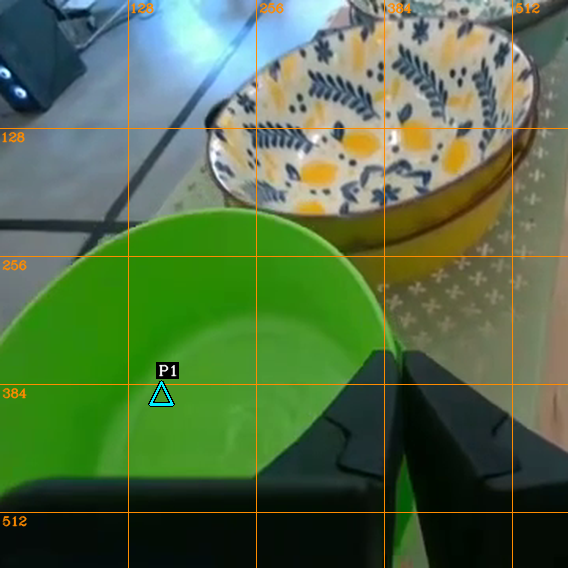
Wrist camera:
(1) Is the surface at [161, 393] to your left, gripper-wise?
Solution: yep
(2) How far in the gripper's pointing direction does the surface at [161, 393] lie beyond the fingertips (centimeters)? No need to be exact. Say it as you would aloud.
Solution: four centimetres
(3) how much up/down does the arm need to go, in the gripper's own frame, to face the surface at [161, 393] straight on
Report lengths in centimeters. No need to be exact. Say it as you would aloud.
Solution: three centimetres down
